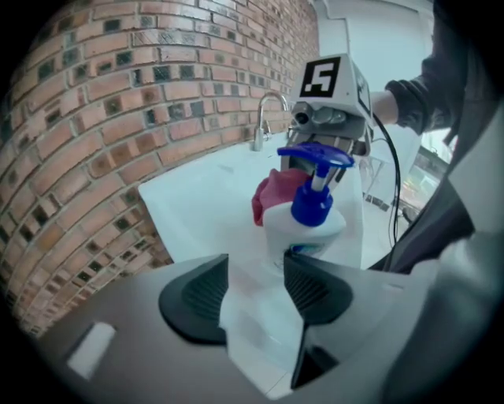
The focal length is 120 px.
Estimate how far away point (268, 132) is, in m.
0.551
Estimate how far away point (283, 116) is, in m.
0.720
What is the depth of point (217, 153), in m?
0.448
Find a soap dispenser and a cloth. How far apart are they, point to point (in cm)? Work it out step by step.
Soap dispenser: pixel (298, 227), depth ≈ 8.4 cm
Cloth: pixel (276, 189), depth ≈ 12.5 cm
Difference in the image plane ≈ 3.3 cm
Depth difference = 12.5 - 8.4 = 4.1 cm
Total distance = √(difference in the image plane² + depth difference²) = √(3.3² + 4.1²) = 5.3 cm
